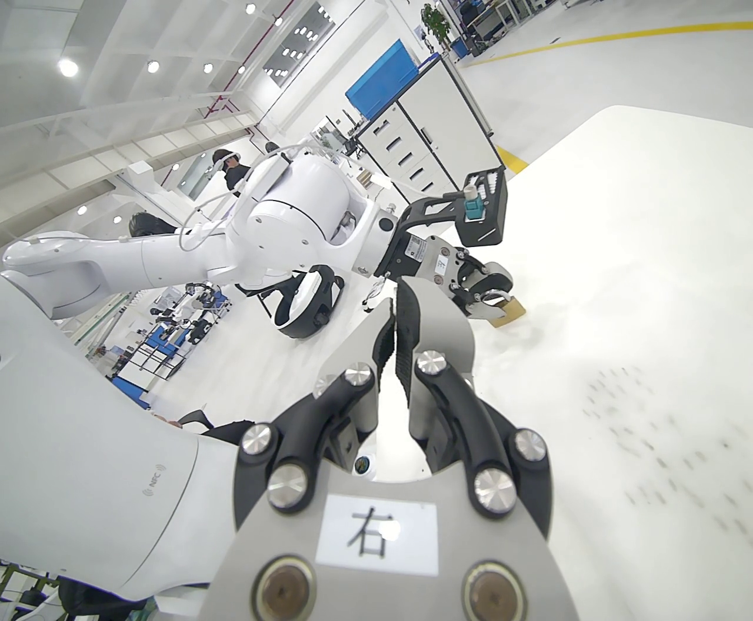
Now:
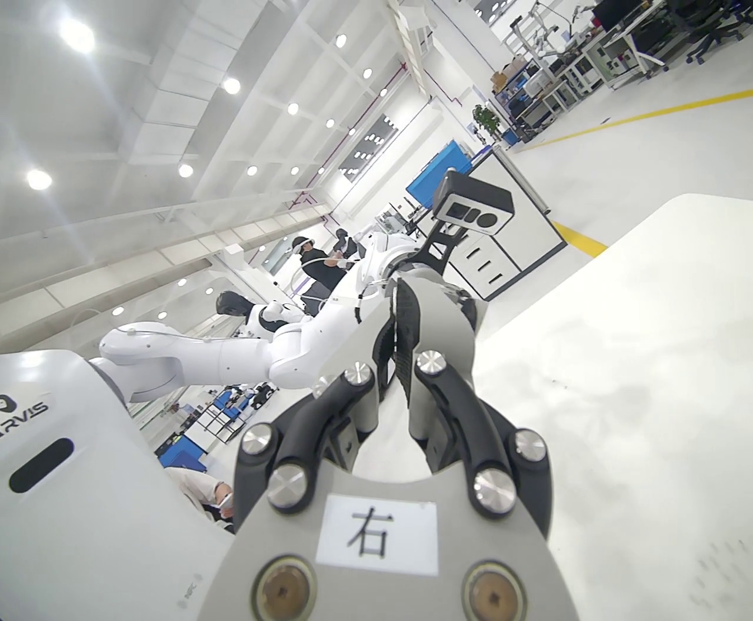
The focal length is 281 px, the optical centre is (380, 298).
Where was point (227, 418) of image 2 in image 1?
[163, 356]
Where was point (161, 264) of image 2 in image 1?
[53, 189]
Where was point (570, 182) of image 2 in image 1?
[510, 104]
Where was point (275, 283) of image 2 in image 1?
[198, 210]
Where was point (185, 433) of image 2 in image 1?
[118, 374]
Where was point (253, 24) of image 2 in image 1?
out of view
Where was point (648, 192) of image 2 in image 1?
[578, 118]
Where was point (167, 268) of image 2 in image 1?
[61, 193]
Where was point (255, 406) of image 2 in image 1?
[193, 340]
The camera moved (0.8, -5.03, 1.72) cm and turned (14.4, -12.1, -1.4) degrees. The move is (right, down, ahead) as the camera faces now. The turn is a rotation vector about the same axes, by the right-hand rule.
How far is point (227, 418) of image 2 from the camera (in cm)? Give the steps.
Match in image 1: (163, 356)
Lens distortion: too large to triangulate
Depth by eye ≈ 503.6 cm
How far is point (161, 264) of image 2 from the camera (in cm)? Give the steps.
Match in image 1: (53, 189)
Lens distortion: too large to triangulate
Depth by eye ≈ 466.3 cm
